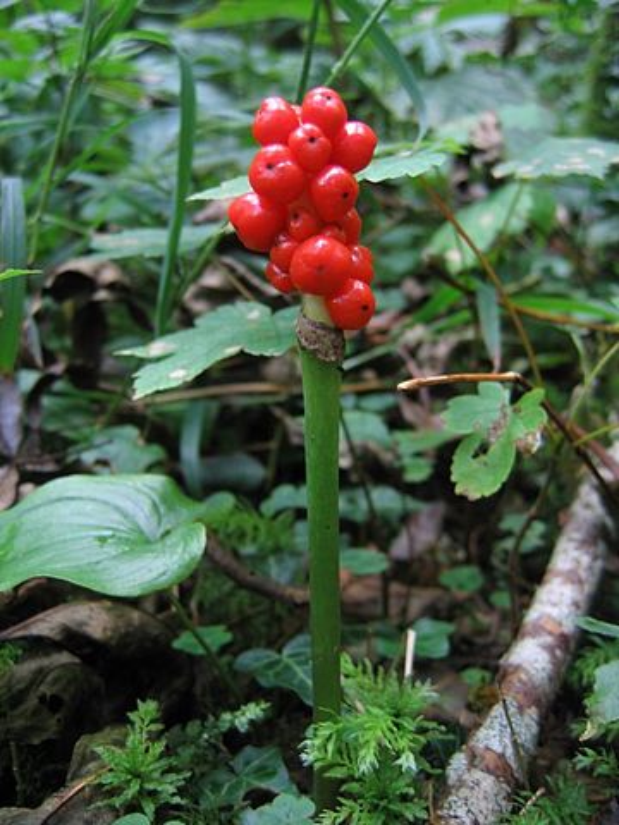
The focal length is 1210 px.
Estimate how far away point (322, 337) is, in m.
0.359
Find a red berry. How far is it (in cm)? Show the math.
Pixel: (320, 265)
Opposite edges: (298, 287), (344, 246)
Size in the image = sqrt((344 - 298)^2 + (287 - 246)^2) = 62 px
Actual size: about 1.8 cm
Distance = focal length * actual size / size in the image = 1210 * 1.8 / 62 = 35.1 cm
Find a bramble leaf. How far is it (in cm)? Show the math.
Pixel: (492, 437)
Opposite edges: (459, 492), (530, 391)
Size in the image = sqrt((530 - 459)^2 + (492 - 391)^2) = 123 px
Actual size: about 4.4 cm
Distance = focal length * actual size / size in the image = 1210 * 4.4 / 123 = 43.3 cm
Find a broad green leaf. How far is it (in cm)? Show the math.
Pixel: (212, 344)
Opposite edges: (134, 375), (296, 313)
Size in the image = sqrt((296 - 134)^2 + (375 - 313)^2) = 173 px
Actual size: about 6.4 cm
Distance = focal length * actual size / size in the image = 1210 * 6.4 / 173 = 44.8 cm
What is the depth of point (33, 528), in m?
0.396
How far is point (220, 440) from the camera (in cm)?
61.9
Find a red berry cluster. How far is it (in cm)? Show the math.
Pixel: (310, 203)
Opposite edges: (293, 105), (336, 325)
Size in the image = sqrt((336 - 293)^2 + (325 - 105)^2) = 224 px
Actual size: about 6.6 cm
Distance = focal length * actual size / size in the image = 1210 * 6.6 / 224 = 35.7 cm
